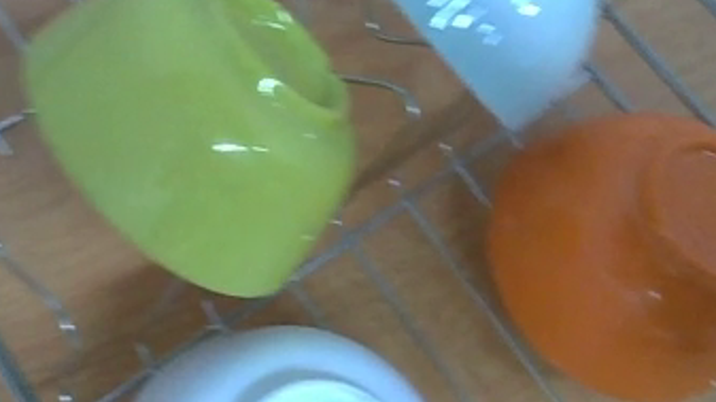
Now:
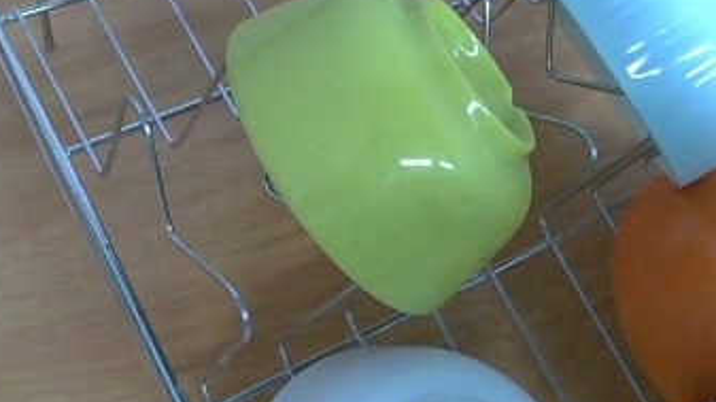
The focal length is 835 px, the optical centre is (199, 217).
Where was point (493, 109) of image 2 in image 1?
[294, 82]
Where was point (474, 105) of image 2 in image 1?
[269, 82]
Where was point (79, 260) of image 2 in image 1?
out of view
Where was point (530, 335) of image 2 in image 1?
[400, 294]
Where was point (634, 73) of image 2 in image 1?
[440, 25]
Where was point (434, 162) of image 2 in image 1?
[241, 145]
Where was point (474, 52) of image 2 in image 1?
[284, 25]
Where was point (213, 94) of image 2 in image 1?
hidden
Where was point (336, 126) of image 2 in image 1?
[135, 123]
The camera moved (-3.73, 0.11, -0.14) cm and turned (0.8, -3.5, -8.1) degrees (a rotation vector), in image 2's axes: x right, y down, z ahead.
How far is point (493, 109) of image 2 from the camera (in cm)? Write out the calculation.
Same point in image 1: (294, 82)
Lens distortion: small
Without the rotation = (294, 82) rotated by (-0.8, 3.5, 8.1) degrees = (363, 111)
Disparity in x = 363 - 493 = -130 px
Pixels from centre = 363 - 199 = 164 px
Depth = (focal length · move right - pixels from centre · move ahead) / disparity = (835 · (-3.73) - 164 · (-0.14)) / (-130) = (-3114.55 - (-22.96)) / (-130) = -3091.59 / (-130) = 23.8 cm
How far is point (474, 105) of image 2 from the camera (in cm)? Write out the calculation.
Same point in image 1: (269, 82)
Lens distortion: small
Without the rotation = (269, 82) rotated by (-0.8, 3.5, 8.1) degrees = (338, 108)
Disparity in x = 338 - 474 = -136 px
Pixels from centre = 338 - 199 = 139 px
Depth = (focal length · move right - pixels from centre · move ahead) / disparity = (835 · (-3.73) - 139 · (-0.14)) / (-136) = (-3114.55 - (-19.46)) / (-136) = -3095.09 / (-136) = 22.8 cm
